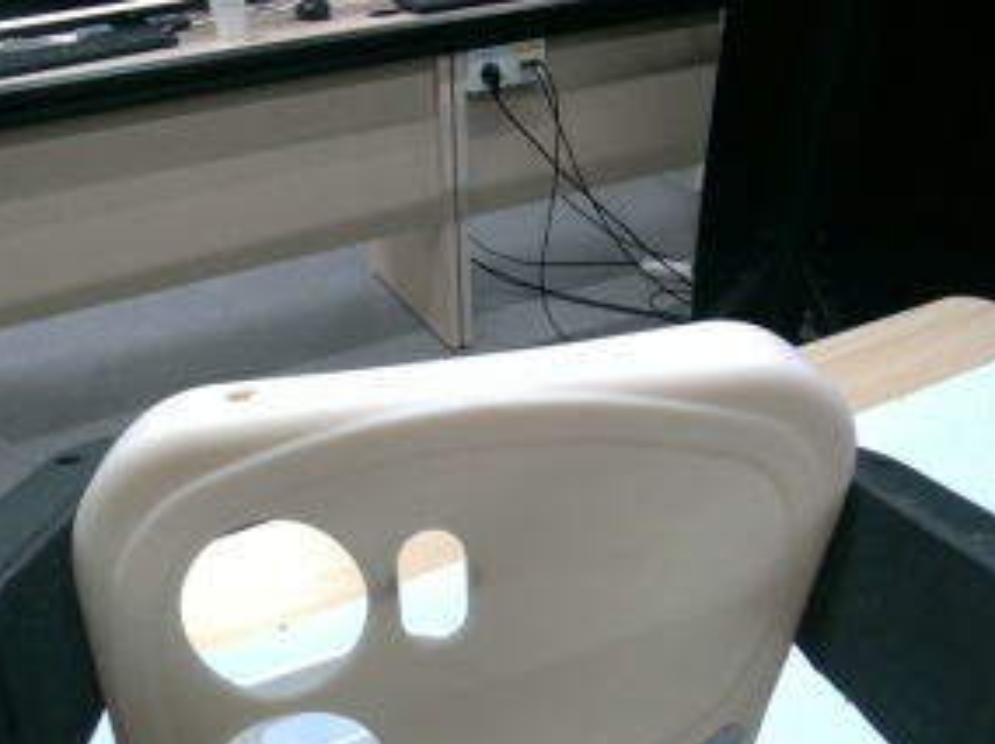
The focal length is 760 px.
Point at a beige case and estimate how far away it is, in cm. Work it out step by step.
Position in the image: (626, 462)
Opposite edges: (80, 599), (813, 574)
Apparent size = √((813 − 80)² + (599 − 574)²) = 733 px
Actual size ≈ 7.9 cm
Depth = focal length × actual size / apparent size = 760 × 7.9 / 733 = 8.2 cm
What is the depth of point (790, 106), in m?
1.249
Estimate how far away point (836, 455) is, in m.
0.079
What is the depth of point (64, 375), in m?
1.958
